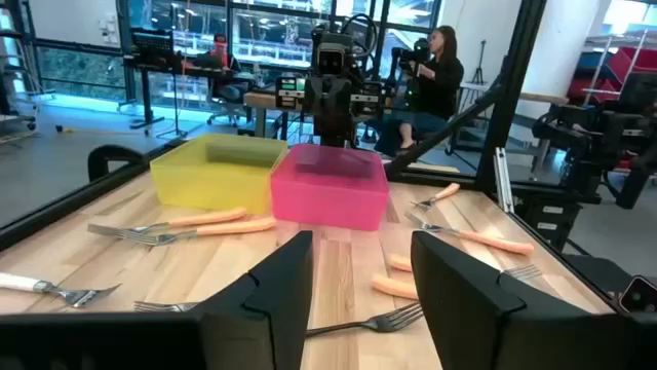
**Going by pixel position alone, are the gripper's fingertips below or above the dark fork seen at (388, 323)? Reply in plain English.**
In the 2D image, the gripper's fingertips are above the dark fork seen at (388, 323).

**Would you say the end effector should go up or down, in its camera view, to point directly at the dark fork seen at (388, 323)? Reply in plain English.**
It has to go down to point at the dark fork seen at (388, 323).

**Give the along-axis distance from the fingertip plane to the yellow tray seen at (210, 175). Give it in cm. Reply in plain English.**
About 38.4 cm along the axis.

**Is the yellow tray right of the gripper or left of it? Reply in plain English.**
It's left for the yellow tray.

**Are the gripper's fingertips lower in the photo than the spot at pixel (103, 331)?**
No.

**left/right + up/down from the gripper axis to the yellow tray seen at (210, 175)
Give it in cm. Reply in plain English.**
To center the yellow tray seen at (210, 175) on the tool axis, the gripper moves 19.6 cm left and 9.8 cm down.

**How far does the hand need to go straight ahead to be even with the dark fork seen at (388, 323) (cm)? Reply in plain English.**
Around 17.1 cm forward.

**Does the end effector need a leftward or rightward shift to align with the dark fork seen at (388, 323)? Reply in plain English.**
Right.

